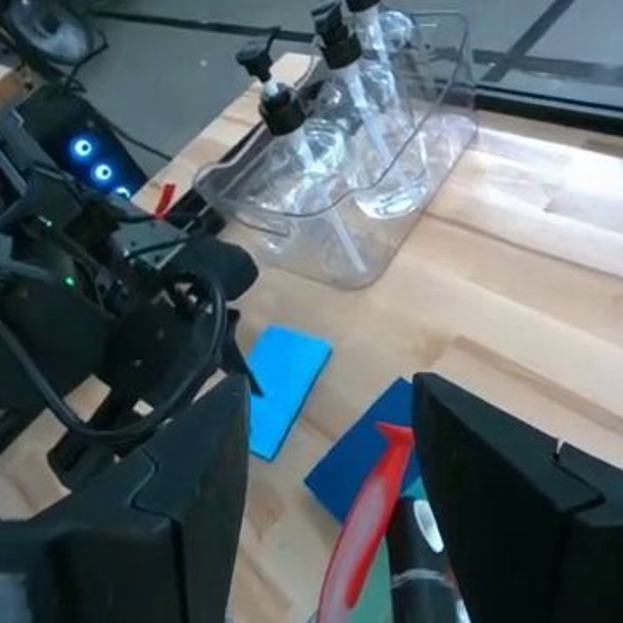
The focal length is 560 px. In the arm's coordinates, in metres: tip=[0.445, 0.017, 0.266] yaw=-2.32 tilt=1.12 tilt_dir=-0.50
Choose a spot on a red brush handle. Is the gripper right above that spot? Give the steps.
Red brush handle: pixel (366, 502)
Where the gripper would land: below the picture
Error right in the picture ~ -0.056 m
Error up in the picture ~ 0.047 m
Picture right, in the arm's axes = (cos(yaw), sin(yaw)) = (cos(-2.32), sin(-2.32)) = (-0.681, -0.732)
Picture up, in the arm's axes = (-sin(yaw), cos(yaw)) = (0.732, -0.681)
Move = error right * picture right + error up * picture up = -0.056 * (-0.681, -0.732) + 0.047 * (0.732, -0.681) = (0.073, 0.009) m
Goal = tip + move = (0.445, 0.017) + (0.073, 0.009) = (0.518, 0.026) m
Distance to move = sqrt(0.073**2 + 0.009**2) = 0.074 m
Lined up (within 0.02 m)? 0.074 >= 0.02, so no
